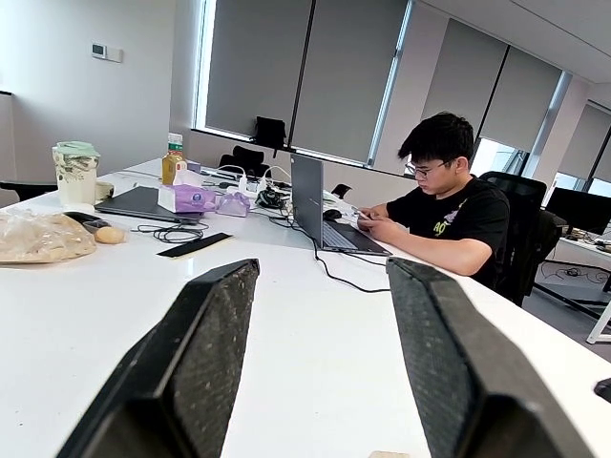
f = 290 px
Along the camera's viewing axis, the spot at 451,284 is 2.9 inches out.
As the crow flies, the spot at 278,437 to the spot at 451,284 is 10.2 inches.
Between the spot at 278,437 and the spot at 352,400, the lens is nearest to the spot at 278,437.
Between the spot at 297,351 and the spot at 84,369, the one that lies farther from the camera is the spot at 297,351.
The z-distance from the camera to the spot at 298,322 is 17.5 inches.
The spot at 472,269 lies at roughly 33.2 inches from the camera.
